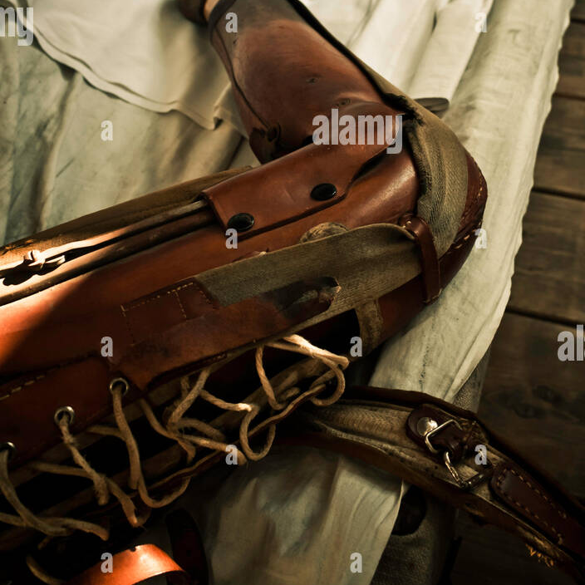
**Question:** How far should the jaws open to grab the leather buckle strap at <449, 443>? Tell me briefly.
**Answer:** The span of the leather buckle strap at <449, 443> from edge to edge is 32 millimetres.

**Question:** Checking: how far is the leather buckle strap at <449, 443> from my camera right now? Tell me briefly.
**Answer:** The estimated depth of the leather buckle strap at <449, 443> from the camera is 690 millimetres.

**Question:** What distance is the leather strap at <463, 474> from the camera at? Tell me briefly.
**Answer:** From where the picture was taken, the leather strap at <463, 474> is about 686 millimetres away.

